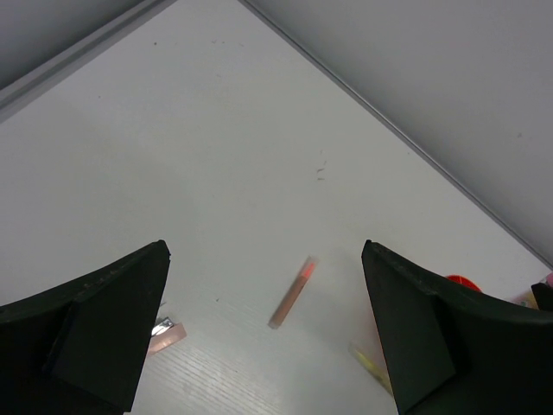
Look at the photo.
What's the spatial distance between the surface at <351, 333> and the surface at <265, 225>? Report lengths in centimeters. Round it. Format: JSON

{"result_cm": 19}

How far apart, point to point, are the surface at <47, 169> and the surface at <24, 318>? Report lengths in centimeters. Round it. Format: JSON

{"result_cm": 36}

Give an estimate of the distance between the surface at <497, 146> and the surface at <101, 49>. Report lengths in centimeters. Round it. Format: JSON

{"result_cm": 77}

Is the surface at <351, 333> in excess of 80 cm from the lens? Format: JSON

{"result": false}

Give me the depth of the surface at <101, 49>. Report lengths in centimeters. Round it. Format: JSON

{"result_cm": 45}

Depth to the surface at <532, 242>, please. Report lengths in centimeters. Round it. Format: JSON

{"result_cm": 89}

What is the distance between the camera and the surface at <24, 318>? Report lengths in centimeters. Round it. Format: JSON

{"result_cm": 7}

Give me the range from the camera to the surface at <497, 146>. Report lengths in centimeters. Round it. Format: JSON

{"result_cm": 73}

